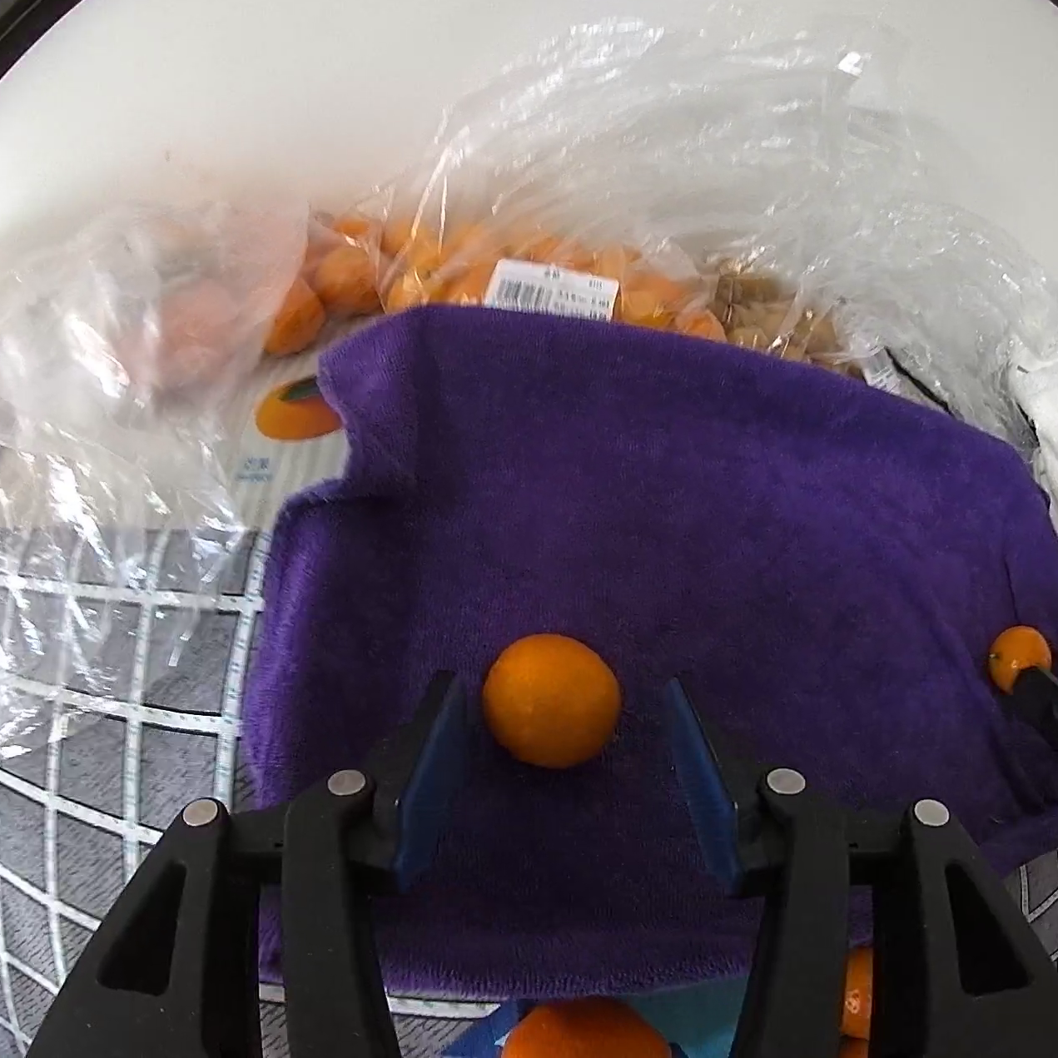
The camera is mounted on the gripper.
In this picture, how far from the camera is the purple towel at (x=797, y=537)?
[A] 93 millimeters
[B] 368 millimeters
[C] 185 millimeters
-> C
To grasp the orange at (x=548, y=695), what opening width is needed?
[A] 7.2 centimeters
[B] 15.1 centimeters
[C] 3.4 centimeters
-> C
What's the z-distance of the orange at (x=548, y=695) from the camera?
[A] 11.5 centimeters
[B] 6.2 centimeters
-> A
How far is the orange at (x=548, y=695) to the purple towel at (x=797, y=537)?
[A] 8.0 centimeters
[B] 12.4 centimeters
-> B
